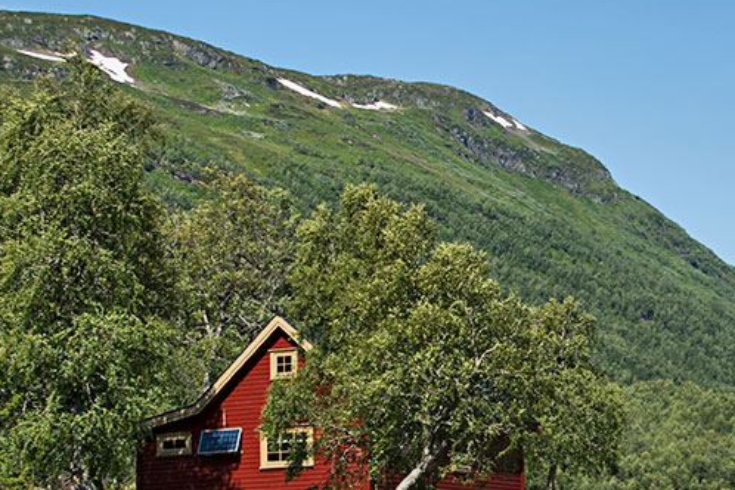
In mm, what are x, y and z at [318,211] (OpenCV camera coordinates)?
(-2183, -1469, 46889)

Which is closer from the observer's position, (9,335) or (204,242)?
(9,335)

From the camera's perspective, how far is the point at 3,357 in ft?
47.2

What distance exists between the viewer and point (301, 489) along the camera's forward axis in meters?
39.9

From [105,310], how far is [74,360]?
345 centimetres

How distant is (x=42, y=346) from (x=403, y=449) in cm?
1205

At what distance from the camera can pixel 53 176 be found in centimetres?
3785

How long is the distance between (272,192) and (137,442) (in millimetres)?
25001

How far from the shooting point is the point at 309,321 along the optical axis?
4211cm

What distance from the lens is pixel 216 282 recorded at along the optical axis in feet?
182

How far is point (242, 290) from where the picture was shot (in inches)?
2223

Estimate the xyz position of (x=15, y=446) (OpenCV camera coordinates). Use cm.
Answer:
(-1054, 610, 3193)

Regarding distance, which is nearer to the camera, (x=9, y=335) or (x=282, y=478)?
(x=9, y=335)

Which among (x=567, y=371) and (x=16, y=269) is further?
(x=567, y=371)

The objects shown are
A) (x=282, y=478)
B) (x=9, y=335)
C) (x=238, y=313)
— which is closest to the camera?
(x=9, y=335)

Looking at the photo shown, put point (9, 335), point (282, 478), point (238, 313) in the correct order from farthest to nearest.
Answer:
point (238, 313), point (282, 478), point (9, 335)

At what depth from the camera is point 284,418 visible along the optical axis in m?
35.4

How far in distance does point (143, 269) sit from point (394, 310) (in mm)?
14213

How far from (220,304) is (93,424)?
22.4 meters

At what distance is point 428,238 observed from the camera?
39.2m

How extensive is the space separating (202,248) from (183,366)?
8.36m

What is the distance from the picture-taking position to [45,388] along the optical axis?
34.7m

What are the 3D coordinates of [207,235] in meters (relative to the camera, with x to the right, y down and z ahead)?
(-8.41, -0.46, 55.75)
